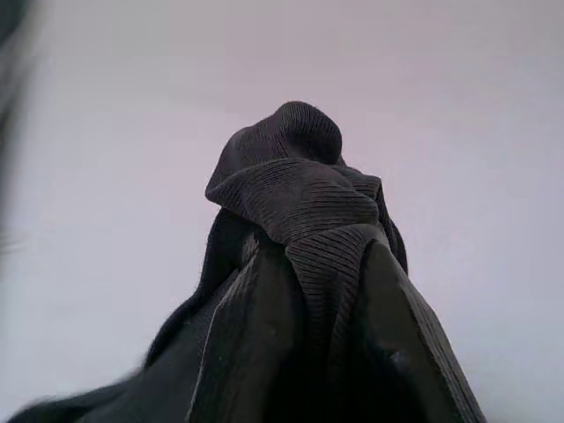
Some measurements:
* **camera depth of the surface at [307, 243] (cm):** 7.2
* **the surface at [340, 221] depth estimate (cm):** 7.7
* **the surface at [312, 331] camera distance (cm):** 6.6
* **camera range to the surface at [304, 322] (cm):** 6.3
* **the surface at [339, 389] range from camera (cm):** 6.4
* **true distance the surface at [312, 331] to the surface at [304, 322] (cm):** 0.5
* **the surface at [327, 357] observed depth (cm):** 6.5
